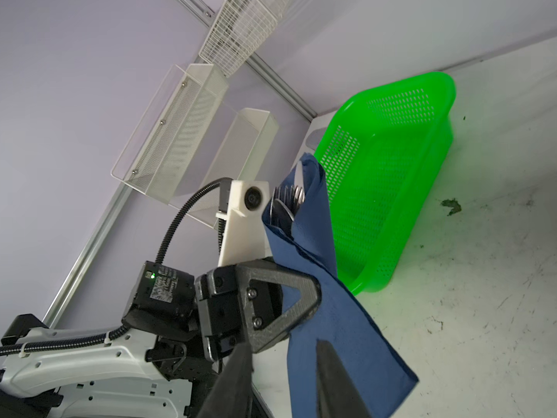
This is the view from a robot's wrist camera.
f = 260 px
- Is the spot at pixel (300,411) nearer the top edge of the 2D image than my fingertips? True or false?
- False.
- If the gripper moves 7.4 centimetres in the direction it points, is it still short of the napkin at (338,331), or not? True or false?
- False.
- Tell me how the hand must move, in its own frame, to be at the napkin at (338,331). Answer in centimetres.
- Right: 3.6 centimetres, then down: 4.2 centimetres, then forward: 4.3 centimetres.
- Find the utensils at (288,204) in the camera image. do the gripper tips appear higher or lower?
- Lower.
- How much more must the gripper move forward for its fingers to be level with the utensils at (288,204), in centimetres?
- Approx. 11.8 centimetres.
